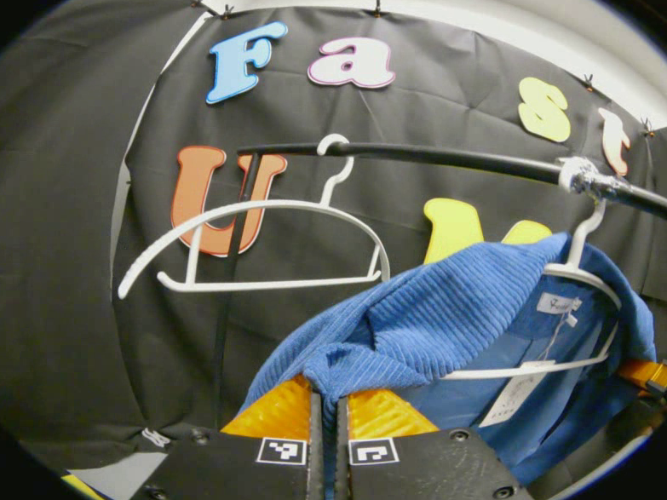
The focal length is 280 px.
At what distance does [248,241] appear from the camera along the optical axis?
0.58 meters

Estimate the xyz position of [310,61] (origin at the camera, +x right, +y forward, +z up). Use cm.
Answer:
(-5.8, 53.5, 54.3)

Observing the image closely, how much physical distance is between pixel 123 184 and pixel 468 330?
2.693 ft

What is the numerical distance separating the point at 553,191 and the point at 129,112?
3.708 ft

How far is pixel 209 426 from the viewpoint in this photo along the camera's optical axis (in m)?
0.76

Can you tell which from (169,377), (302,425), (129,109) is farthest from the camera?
(169,377)

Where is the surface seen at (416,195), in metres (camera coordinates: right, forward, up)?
(0.176, 0.543, 0.130)

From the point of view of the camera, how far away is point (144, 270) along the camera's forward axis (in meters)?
0.61

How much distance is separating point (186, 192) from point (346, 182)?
38.0 cm

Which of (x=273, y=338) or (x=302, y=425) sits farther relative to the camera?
(x=273, y=338)

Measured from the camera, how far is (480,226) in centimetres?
52.4

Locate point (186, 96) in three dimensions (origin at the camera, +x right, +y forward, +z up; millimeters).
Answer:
(-401, 554, 477)

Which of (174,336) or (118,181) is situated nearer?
(118,181)

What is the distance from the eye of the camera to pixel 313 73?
53.5 centimetres

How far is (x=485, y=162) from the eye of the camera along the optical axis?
17.1 centimetres

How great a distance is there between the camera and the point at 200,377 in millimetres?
690

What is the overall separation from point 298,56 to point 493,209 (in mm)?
649

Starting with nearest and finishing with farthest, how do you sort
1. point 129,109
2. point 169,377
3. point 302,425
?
point 302,425 < point 129,109 < point 169,377

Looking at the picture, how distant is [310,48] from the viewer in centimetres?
53.1

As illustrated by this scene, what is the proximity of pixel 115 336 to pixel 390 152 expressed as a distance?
89.7 cm

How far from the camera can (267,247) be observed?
22.85 inches

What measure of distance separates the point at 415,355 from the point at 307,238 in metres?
0.47

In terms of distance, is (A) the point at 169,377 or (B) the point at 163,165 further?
(A) the point at 169,377
